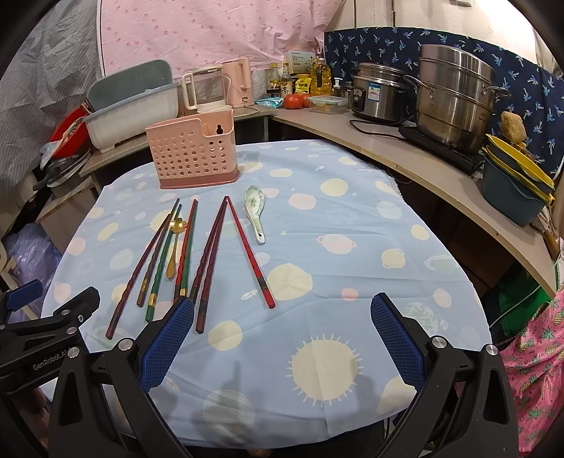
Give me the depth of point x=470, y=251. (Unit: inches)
Approx. 16.8 inches.
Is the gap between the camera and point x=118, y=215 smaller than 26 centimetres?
No.
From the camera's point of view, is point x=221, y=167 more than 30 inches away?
No.
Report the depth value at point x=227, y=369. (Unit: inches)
Approx. 6.8 inches.
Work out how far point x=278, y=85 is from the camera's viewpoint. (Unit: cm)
Approx. 103.7 centimetres.
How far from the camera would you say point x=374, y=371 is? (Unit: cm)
Approx. 16.5 centimetres.
